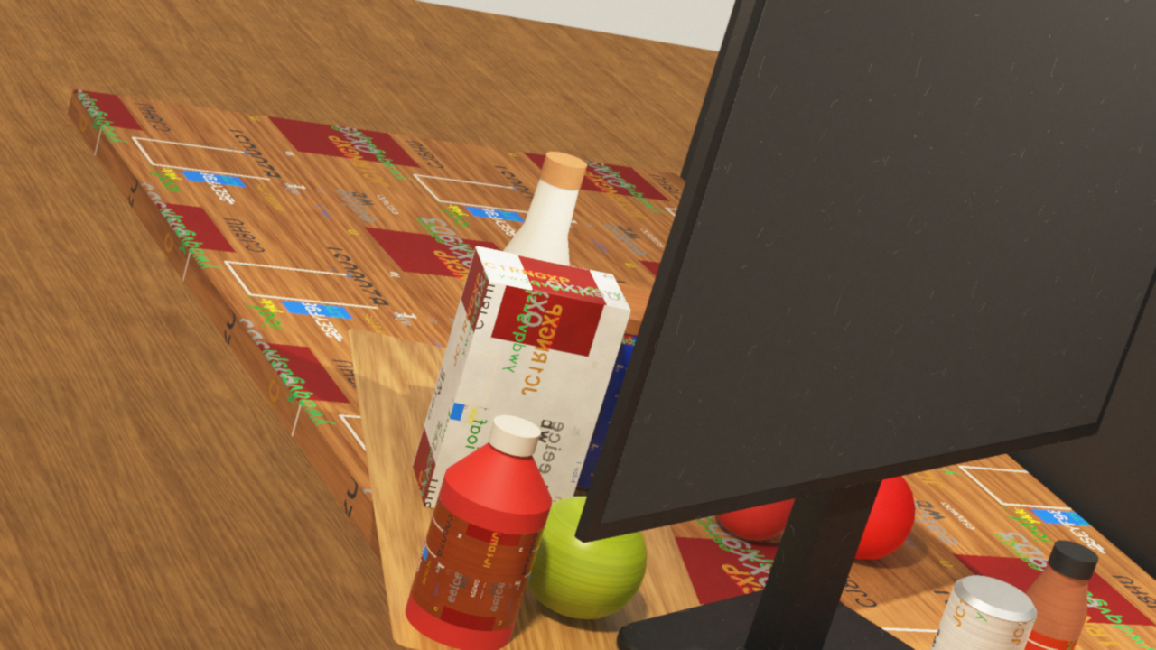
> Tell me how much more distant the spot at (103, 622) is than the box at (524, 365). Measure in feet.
4.6
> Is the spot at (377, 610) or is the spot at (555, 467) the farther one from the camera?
spot at (377, 610)
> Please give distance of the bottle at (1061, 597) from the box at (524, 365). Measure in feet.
1.3
